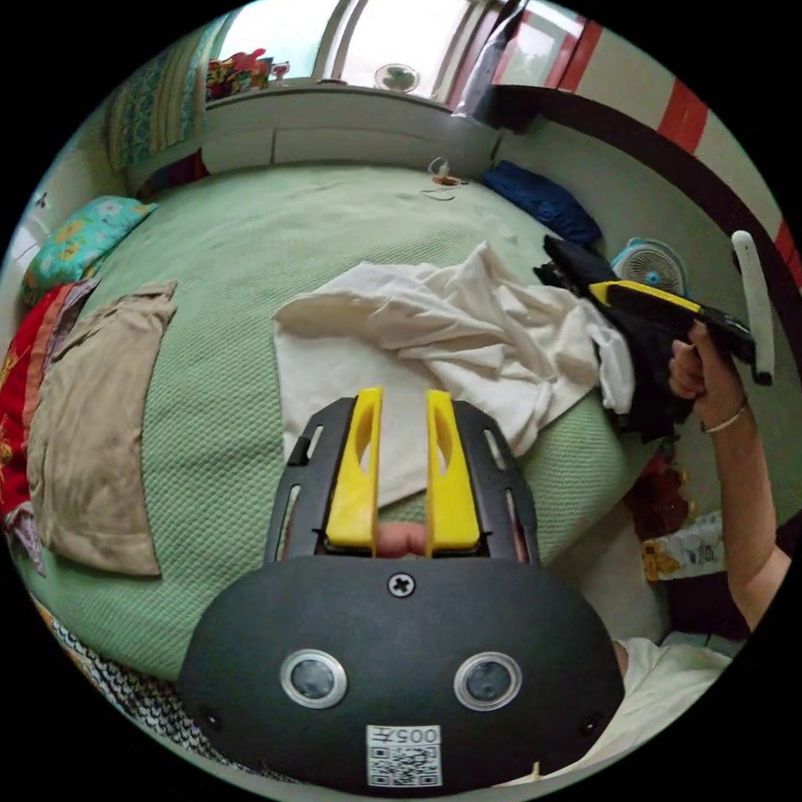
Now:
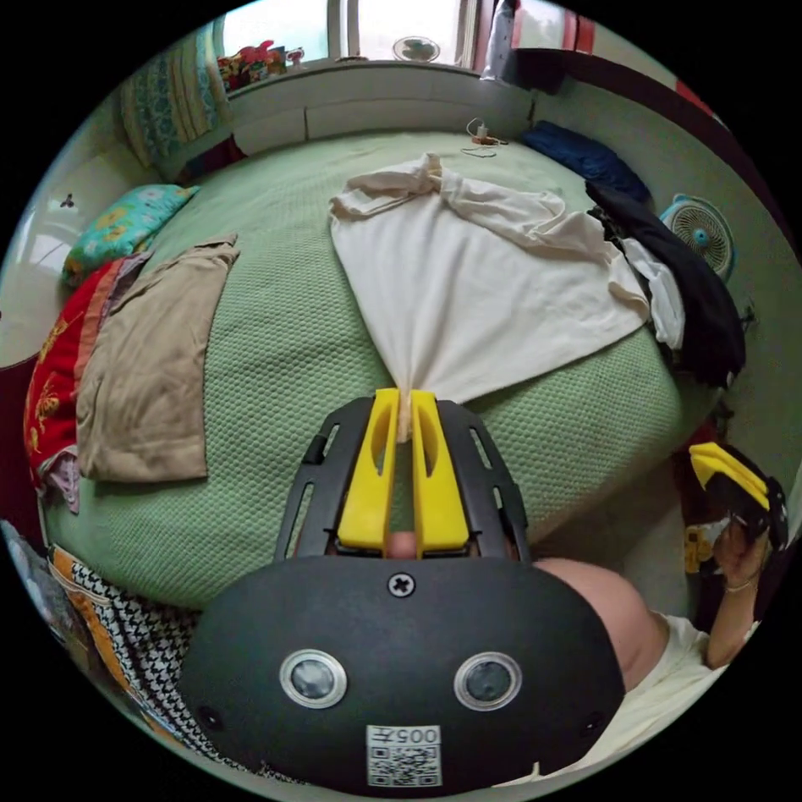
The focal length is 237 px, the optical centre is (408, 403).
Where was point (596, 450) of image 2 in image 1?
[541, 531]
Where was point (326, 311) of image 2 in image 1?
[263, 402]
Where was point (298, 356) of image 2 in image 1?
[235, 456]
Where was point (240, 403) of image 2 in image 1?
[181, 505]
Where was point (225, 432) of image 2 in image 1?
[170, 533]
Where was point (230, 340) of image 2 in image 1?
[164, 428]
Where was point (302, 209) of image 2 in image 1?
[246, 258]
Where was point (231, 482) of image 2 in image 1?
[185, 582]
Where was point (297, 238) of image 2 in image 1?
[235, 300]
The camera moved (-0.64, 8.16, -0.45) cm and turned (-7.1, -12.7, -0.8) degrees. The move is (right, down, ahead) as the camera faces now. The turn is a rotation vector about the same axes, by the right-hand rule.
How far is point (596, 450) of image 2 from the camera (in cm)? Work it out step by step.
Match in image 1: (541, 531)
Lens distortion: too large to triangulate
Depth by eye ≈ 23.3 cm
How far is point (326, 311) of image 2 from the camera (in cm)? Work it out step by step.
Match in image 1: (263, 402)
Lens distortion: too large to triangulate
Depth by eye ≈ 28.0 cm
